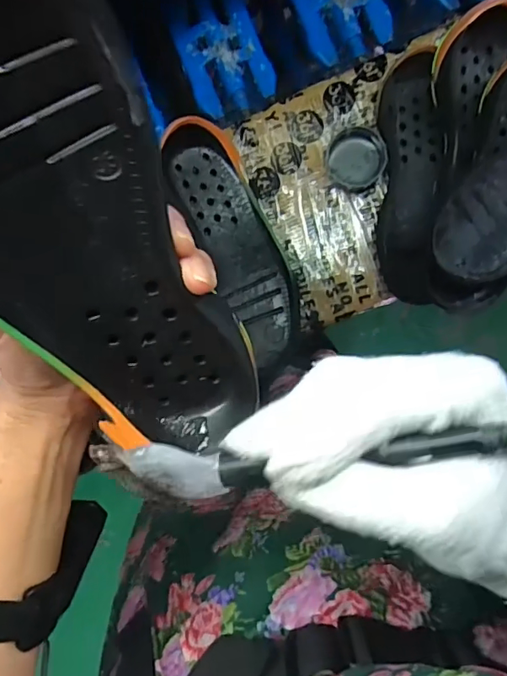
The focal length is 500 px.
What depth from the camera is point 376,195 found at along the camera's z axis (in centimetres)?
53.8

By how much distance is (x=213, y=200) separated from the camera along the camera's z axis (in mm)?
493

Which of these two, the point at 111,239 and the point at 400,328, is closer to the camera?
the point at 111,239

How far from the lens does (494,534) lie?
19.2 centimetres

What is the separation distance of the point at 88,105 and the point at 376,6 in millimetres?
530

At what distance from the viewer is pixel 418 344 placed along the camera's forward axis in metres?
1.228

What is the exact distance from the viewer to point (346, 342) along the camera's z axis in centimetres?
131.3

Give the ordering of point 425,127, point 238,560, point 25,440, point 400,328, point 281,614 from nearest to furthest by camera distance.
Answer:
point 25,440 → point 281,614 → point 238,560 → point 425,127 → point 400,328

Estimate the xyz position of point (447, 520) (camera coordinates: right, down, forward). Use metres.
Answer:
(0.072, 0.067, 0.187)

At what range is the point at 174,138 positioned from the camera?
1.589 ft

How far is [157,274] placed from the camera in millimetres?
217

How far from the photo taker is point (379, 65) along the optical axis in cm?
53.7

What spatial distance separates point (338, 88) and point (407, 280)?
0.729 ft

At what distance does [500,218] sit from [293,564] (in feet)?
1.052

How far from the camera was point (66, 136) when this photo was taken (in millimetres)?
180

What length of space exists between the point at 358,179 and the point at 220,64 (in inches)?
8.21

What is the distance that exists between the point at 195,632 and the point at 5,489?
6.43 inches

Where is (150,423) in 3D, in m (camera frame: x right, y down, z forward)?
(-0.054, 0.045, 0.265)

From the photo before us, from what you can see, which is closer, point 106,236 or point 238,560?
point 106,236

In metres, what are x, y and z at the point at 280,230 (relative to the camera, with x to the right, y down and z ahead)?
(0.030, -0.118, 0.553)

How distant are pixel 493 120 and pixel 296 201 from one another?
20.1 centimetres

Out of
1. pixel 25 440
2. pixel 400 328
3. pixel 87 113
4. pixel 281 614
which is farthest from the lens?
pixel 400 328

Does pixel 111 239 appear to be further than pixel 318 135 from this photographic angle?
No
